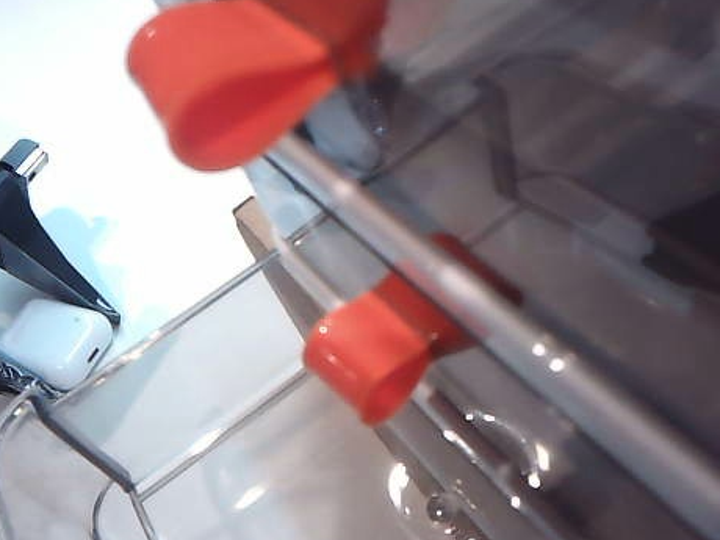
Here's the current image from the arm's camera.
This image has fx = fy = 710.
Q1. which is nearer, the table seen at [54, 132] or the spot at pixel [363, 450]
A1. The spot at pixel [363, 450] sits closer.

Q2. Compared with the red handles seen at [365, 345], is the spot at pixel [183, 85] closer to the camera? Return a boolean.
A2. true

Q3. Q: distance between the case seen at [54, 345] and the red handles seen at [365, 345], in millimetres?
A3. About 283 millimetres, straight-line.

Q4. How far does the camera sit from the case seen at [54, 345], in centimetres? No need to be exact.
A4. About 34 centimetres from the camera.

